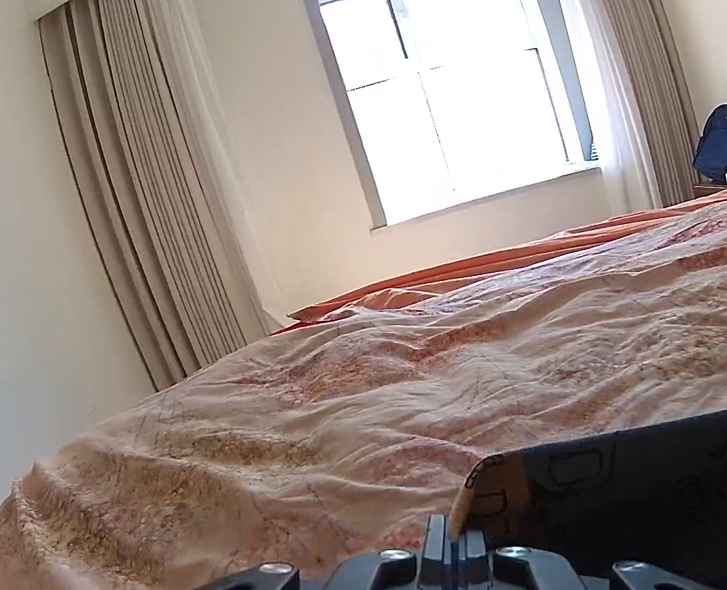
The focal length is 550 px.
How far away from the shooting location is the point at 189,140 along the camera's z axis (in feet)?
8.08

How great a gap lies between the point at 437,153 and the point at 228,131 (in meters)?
1.36

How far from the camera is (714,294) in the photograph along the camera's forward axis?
1.599 feet

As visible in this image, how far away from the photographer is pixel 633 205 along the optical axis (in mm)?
2678

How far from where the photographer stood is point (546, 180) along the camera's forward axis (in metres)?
2.73

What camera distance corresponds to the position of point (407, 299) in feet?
4.30

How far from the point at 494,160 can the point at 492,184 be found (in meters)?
0.28

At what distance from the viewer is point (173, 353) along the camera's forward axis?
8.585 feet

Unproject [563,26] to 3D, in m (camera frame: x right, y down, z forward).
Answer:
(1.165, -1.764, 3.044)

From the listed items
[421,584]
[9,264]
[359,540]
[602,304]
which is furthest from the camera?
[9,264]

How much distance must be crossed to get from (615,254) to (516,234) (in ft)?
6.10

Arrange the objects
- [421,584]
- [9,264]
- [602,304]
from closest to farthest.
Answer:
[421,584] < [602,304] < [9,264]

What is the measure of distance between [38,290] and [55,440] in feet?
1.97

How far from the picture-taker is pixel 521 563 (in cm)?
8.9

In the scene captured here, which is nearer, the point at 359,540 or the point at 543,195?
the point at 359,540

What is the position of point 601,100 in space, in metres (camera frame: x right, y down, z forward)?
(1.202, -1.089, 2.608)

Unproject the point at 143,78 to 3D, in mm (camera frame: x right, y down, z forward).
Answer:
(-1091, -1085, 2397)

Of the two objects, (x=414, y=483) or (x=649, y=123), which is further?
(x=649, y=123)

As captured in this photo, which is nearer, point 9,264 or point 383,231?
point 9,264

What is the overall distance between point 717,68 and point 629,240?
2013mm

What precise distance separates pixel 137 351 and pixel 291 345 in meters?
2.19

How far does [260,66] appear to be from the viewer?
258.3 cm

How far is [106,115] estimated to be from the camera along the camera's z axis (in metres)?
2.42
